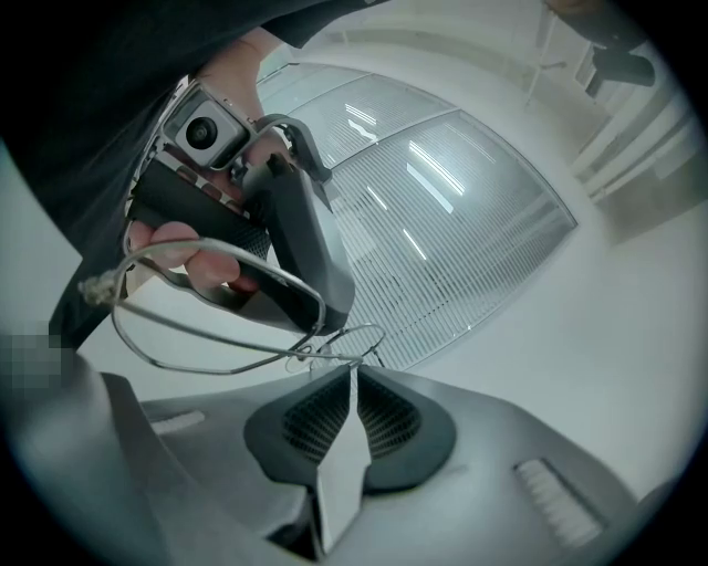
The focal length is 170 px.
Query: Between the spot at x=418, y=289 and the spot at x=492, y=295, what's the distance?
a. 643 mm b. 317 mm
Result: b
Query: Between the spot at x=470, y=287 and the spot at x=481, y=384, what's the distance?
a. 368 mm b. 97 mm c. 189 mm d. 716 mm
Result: a
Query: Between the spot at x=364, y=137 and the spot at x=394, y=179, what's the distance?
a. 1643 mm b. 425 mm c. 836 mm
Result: b
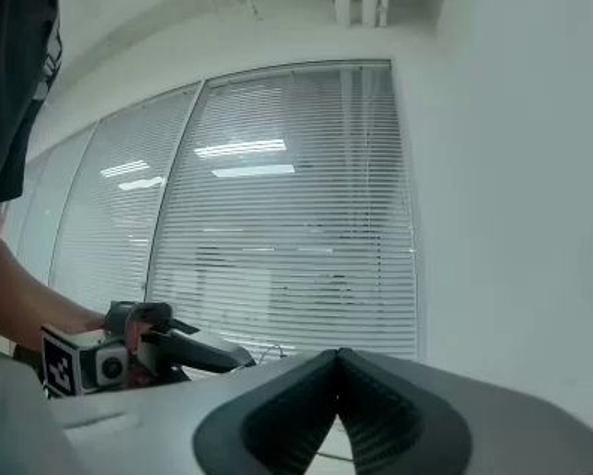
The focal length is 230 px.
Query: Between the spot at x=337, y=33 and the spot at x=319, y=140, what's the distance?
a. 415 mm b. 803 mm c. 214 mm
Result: b
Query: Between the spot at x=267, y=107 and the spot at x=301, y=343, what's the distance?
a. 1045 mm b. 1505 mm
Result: a
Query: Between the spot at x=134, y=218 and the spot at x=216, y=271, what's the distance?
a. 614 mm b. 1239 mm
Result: a
